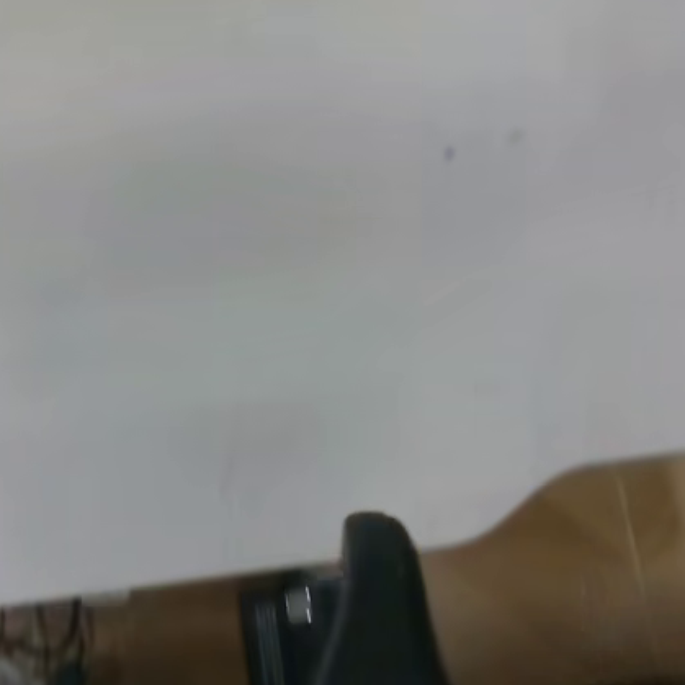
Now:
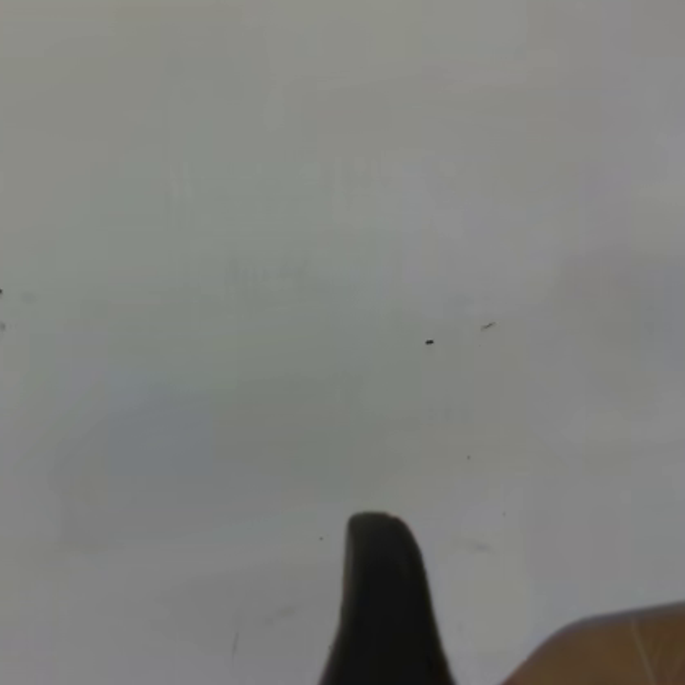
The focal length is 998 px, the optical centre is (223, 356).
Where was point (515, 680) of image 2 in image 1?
[508, 524]
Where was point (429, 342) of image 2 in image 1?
[449, 160]
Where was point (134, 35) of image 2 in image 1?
out of view
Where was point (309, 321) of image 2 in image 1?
[319, 130]
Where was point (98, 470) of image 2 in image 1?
[83, 290]
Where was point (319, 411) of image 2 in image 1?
[324, 235]
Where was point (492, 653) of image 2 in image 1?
[487, 497]
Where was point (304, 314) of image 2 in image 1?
[314, 122]
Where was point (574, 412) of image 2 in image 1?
[600, 247]
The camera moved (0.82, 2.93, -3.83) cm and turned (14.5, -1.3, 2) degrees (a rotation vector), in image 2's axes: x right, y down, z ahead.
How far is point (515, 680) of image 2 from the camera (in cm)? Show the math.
In image 1: (508, 524)
Lens distortion: small
With the camera's turn undone = (508, 524) rotated by (-14.5, 1.3, -2) degrees = (567, 792)
Parallax in y = 792 - 680 = 112 px
Pixels from centre = 792 - 356 = 436 px
Depth = (focal length * move down - pixels from centre * move ahead) / parallax = (998 * 2.93 - 436 * (-3.83)) / 112 = (2924.14 - (-1669.88)) / 112 = 4594.02 / 112 = 41.0 cm
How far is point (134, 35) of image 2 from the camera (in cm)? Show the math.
In image 1: out of view, so can't triangulate
Depth: about 56.4 cm
